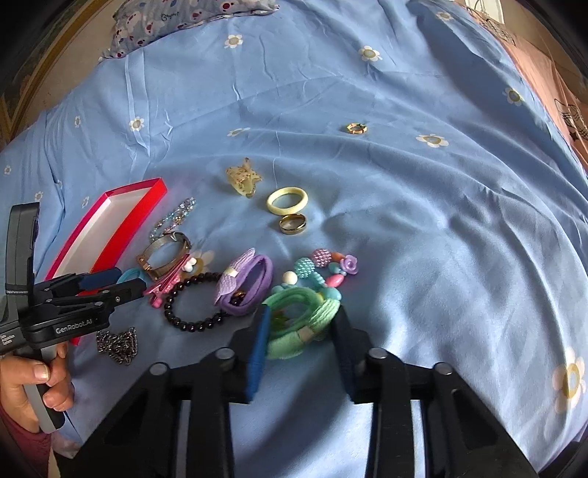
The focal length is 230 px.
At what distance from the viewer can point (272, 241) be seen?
0.180 metres

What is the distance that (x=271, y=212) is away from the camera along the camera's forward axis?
0.206m

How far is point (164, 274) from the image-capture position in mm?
182

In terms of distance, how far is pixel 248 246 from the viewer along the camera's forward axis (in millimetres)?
184

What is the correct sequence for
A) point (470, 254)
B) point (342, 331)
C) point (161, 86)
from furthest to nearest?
1. point (161, 86)
2. point (470, 254)
3. point (342, 331)

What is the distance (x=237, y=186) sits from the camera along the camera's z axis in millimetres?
233

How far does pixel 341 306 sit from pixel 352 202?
104mm

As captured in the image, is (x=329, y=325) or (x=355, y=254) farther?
(x=355, y=254)

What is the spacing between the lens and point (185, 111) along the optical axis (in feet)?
1.374

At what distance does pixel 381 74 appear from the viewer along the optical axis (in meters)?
0.328

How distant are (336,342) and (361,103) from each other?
40.7cm

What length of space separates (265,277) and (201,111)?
0.485m

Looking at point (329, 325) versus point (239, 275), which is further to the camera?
point (239, 275)

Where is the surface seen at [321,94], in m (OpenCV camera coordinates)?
(0.044, -0.306, 0.361)

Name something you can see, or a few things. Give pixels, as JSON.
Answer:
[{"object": "green hair ties", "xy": [298, 320]}]

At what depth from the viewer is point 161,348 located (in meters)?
0.131

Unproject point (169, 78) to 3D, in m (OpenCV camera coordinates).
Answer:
(-0.334, -0.446, 0.380)

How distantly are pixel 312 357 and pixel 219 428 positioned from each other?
0.072m
